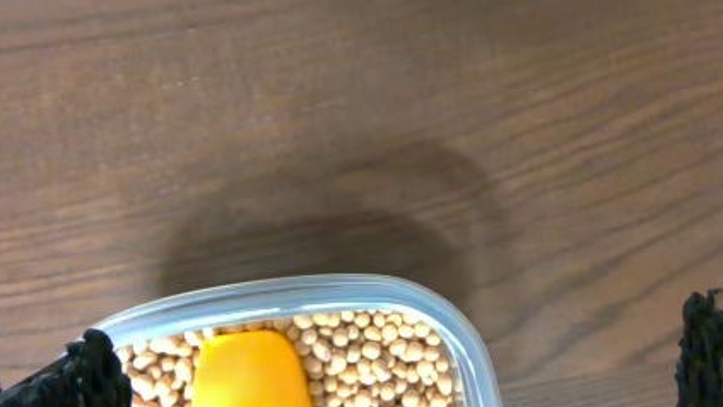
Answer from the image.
point (428, 233) depth (from camera): 256 mm
real distance point (375, 9) to point (240, 153): 92 mm
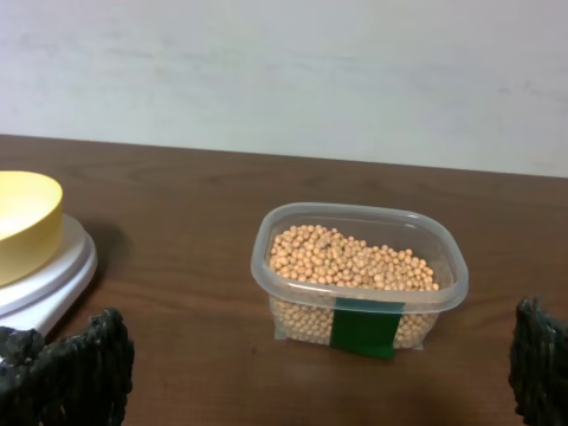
point (463, 346) depth (from camera): 294 mm
real distance point (26, 281) to point (234, 312): 156 mm
